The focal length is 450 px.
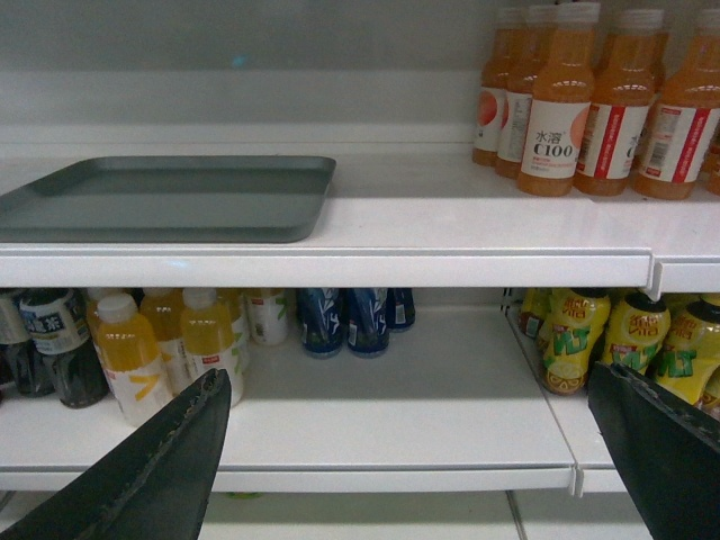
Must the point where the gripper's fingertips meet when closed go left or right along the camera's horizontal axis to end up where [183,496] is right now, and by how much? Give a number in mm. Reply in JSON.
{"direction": "left", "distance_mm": 42}

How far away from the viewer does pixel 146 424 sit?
0.079 meters

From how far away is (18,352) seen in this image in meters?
0.619

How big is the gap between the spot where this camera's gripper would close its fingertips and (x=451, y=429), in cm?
54.8

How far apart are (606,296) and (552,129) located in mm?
236

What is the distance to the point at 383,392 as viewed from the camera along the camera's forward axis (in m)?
0.669

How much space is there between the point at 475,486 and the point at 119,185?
1.928 feet

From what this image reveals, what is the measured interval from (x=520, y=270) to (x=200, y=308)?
1.264 ft

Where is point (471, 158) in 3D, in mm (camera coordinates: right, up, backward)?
(160, 185, -691)

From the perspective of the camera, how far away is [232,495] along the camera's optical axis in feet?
2.564

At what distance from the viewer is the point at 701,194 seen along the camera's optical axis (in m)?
0.555

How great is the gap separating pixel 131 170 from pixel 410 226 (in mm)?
416

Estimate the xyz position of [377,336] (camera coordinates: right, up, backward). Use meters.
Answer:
(0.015, -0.094, -0.718)

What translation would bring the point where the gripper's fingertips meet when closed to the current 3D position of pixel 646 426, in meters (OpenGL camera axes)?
(0.042, -0.005, 0.019)

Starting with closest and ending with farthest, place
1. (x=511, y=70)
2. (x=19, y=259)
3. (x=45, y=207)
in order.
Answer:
(x=19, y=259) → (x=45, y=207) → (x=511, y=70)

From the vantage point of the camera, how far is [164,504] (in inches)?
2.86

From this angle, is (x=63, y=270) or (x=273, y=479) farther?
(x=273, y=479)

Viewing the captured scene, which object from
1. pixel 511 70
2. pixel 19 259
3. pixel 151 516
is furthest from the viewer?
pixel 511 70

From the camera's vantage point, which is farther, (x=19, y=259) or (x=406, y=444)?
(x=406, y=444)

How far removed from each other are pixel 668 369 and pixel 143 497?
67.6 cm

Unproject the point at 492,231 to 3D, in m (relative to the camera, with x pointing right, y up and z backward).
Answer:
(0.124, 0.047, -0.447)

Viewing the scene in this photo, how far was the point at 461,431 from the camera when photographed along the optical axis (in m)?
0.604

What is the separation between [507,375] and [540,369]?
1.96 inches

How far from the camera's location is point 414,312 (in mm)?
795

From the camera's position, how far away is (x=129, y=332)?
546mm

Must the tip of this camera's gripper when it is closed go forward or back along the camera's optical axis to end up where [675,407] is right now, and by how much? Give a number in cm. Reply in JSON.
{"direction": "back", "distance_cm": 1.9}

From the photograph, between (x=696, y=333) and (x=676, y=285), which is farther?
(x=696, y=333)
